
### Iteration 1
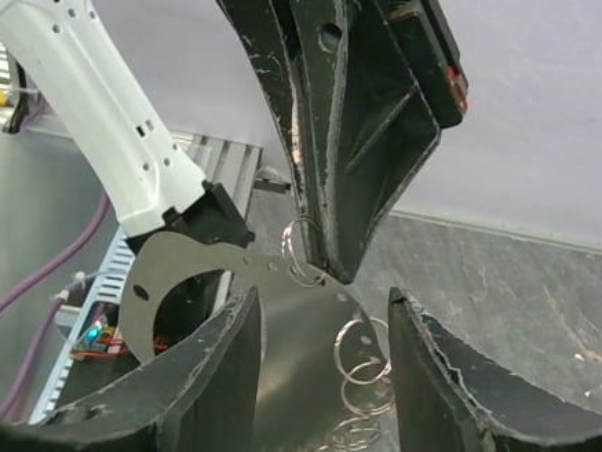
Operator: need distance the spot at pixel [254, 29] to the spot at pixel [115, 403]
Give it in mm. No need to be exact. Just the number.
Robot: 160
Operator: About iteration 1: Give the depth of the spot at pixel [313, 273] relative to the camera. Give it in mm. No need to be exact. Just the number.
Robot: 198
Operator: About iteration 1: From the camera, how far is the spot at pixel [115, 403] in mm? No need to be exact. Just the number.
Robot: 81

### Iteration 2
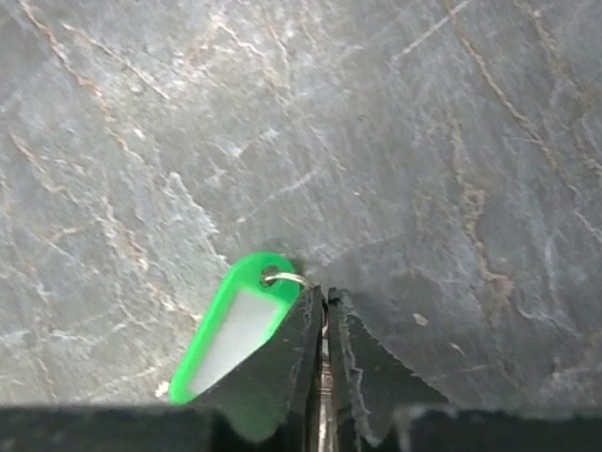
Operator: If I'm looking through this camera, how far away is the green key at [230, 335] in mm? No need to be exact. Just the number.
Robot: 164
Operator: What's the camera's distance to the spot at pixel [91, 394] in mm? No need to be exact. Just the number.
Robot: 173

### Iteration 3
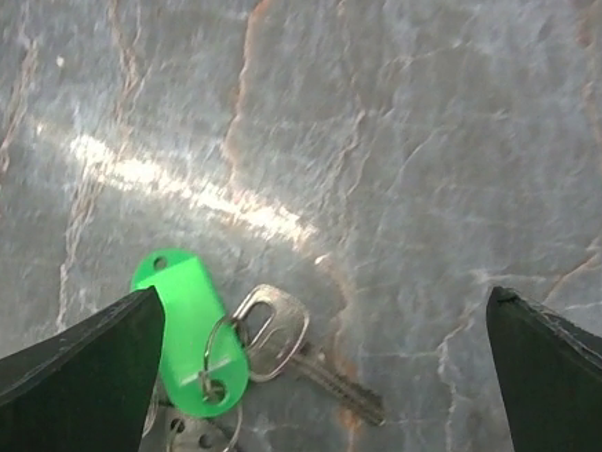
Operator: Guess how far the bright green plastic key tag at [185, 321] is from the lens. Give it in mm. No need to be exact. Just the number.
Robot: 162
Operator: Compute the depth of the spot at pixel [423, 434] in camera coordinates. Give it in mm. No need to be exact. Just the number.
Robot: 171
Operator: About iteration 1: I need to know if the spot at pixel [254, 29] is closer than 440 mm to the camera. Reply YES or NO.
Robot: YES

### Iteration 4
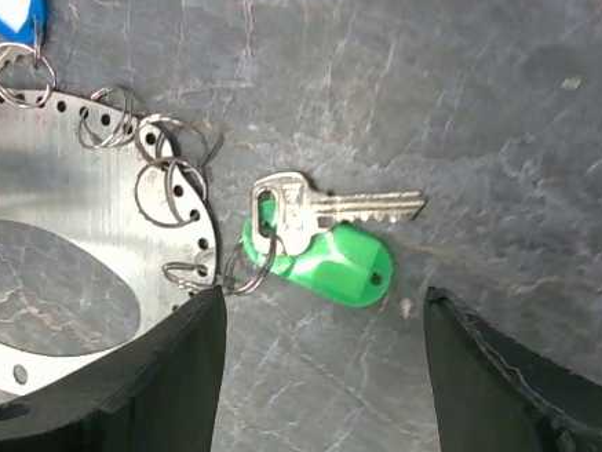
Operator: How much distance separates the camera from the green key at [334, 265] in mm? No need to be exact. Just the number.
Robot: 175
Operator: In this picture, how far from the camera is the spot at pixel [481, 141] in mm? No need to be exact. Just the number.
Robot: 158
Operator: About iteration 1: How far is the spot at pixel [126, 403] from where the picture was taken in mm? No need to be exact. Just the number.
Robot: 81
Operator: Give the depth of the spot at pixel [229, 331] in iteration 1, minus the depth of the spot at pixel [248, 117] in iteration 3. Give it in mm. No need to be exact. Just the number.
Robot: -67

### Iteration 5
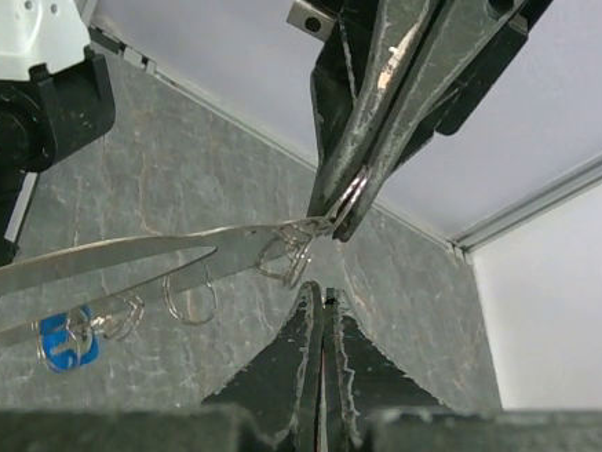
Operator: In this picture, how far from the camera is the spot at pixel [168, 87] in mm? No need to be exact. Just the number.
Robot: 703
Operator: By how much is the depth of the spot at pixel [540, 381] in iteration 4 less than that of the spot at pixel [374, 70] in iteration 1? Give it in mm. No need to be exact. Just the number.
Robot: 134
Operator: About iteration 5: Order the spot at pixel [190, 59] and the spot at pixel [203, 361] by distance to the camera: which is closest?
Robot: spot at pixel [203, 361]
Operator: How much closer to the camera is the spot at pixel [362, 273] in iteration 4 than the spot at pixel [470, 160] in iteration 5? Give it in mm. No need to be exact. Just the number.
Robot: 752
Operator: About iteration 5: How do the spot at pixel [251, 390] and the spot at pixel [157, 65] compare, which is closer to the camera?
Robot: spot at pixel [251, 390]
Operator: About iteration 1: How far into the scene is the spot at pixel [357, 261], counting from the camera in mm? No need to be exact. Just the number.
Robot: 202
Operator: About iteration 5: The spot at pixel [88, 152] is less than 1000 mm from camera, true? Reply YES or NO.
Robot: YES
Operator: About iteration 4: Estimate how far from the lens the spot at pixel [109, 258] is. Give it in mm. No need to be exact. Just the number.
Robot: 213
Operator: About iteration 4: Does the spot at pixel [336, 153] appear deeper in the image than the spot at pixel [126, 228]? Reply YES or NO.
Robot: NO
